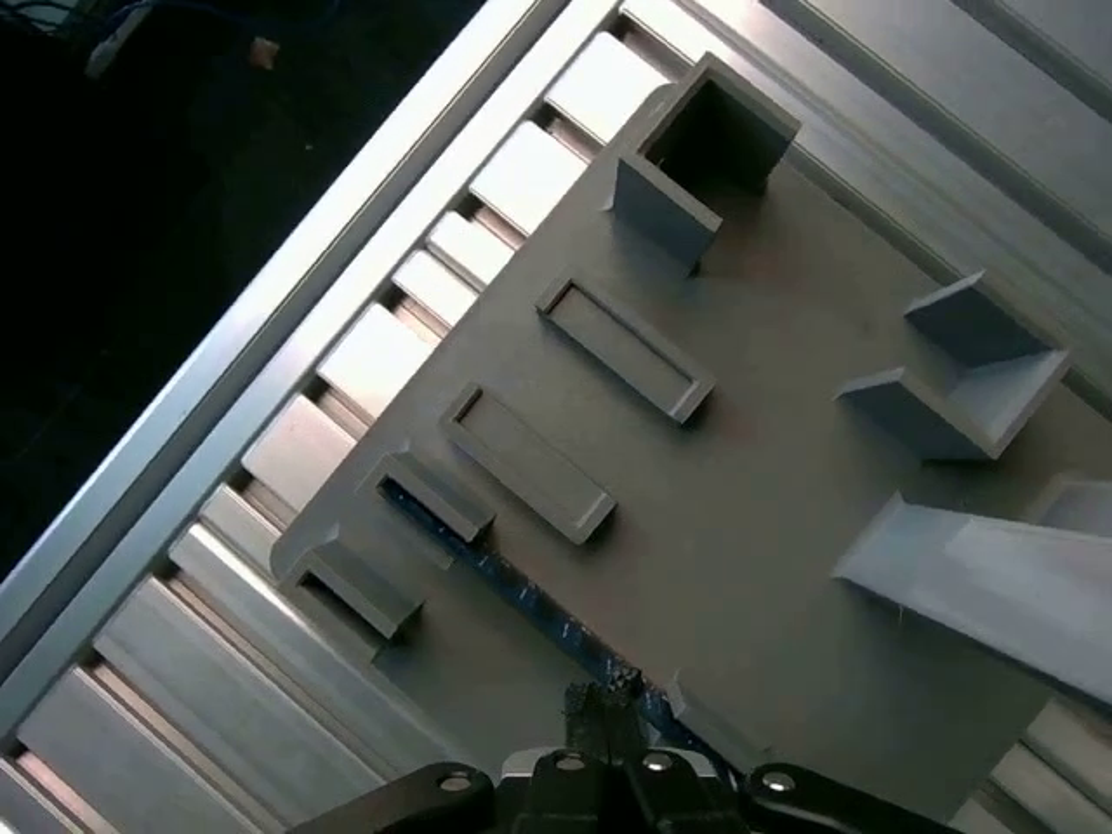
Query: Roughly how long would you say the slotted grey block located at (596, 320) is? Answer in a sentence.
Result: End to end, the slotted grey block located at (596, 320) spans about 2.2 inches.
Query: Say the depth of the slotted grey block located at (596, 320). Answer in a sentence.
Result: Seen from the camera, the slotted grey block located at (596, 320) lies at a depth of 8.2 inches.
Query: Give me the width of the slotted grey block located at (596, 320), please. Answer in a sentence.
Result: The slotted grey block located at (596, 320) is approximately 0.7 inches in width.
